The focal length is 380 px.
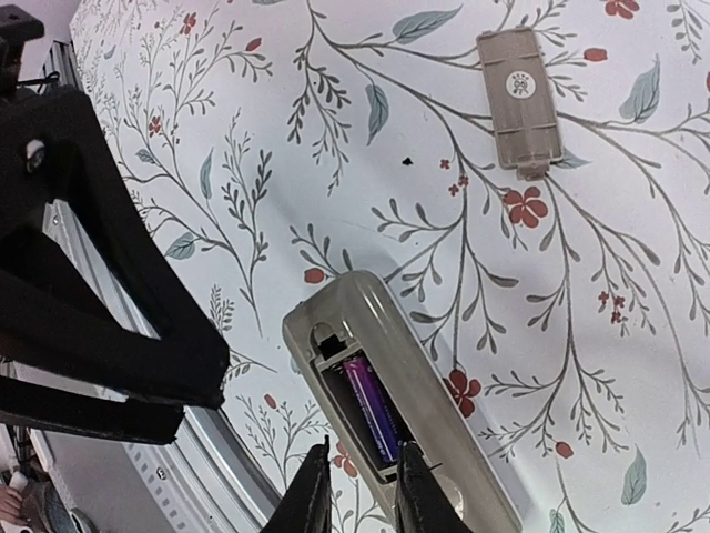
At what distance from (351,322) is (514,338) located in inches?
2.32

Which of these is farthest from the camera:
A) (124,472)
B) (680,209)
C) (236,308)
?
(124,472)

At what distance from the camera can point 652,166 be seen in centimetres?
10.1

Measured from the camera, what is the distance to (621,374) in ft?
0.352

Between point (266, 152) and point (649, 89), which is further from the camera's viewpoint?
point (266, 152)

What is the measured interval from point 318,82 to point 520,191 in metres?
0.102

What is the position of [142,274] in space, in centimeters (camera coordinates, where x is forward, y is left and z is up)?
(7.1, 4.5, -0.2)

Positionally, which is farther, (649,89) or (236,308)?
(236,308)

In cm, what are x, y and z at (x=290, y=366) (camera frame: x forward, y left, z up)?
(17.2, 3.1, -4.8)

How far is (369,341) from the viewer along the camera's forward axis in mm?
130

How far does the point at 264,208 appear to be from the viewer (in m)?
0.176

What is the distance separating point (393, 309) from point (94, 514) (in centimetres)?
52.2

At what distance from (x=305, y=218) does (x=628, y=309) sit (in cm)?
13.5

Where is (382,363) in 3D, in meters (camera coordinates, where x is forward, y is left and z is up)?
(0.128, -0.009, -0.035)

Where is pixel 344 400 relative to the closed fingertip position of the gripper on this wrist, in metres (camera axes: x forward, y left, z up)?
(0.043, 0.006, 0.001)

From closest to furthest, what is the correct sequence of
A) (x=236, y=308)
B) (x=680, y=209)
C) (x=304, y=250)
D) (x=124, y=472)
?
(x=680, y=209), (x=304, y=250), (x=236, y=308), (x=124, y=472)

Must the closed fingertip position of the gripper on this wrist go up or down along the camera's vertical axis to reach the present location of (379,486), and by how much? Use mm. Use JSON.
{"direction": "down", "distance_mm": 32}

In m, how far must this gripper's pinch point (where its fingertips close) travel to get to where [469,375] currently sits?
0.058

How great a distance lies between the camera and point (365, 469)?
0.131m

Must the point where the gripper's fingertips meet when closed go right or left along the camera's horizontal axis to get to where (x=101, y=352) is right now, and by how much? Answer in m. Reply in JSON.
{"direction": "left", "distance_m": 0.047}

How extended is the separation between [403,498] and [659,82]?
0.154 meters

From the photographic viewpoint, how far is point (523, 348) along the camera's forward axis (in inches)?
4.90

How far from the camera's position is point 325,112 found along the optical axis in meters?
0.159

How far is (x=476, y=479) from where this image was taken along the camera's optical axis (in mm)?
112

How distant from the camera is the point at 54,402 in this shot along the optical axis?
0.073 metres

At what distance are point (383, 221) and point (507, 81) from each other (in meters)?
0.073

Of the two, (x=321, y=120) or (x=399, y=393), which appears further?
(x=321, y=120)
